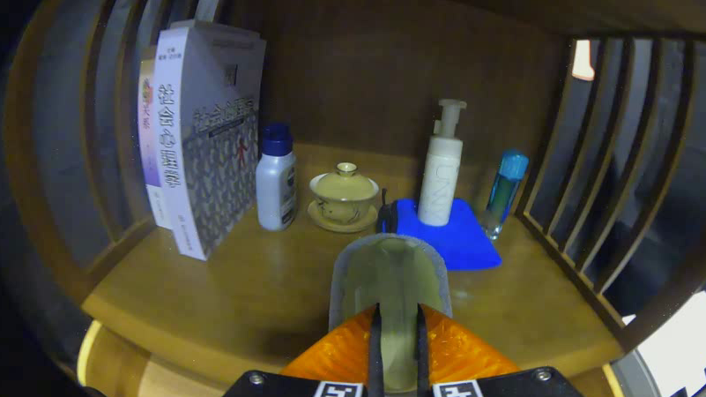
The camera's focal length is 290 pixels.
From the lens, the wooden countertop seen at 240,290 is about 242 mm away.
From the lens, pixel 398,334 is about 125 mm away.
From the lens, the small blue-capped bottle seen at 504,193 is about 325 mm away.
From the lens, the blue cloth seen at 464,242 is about 316 mm away.
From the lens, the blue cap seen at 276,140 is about 284 mm away.
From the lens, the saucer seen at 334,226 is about 333 mm away.
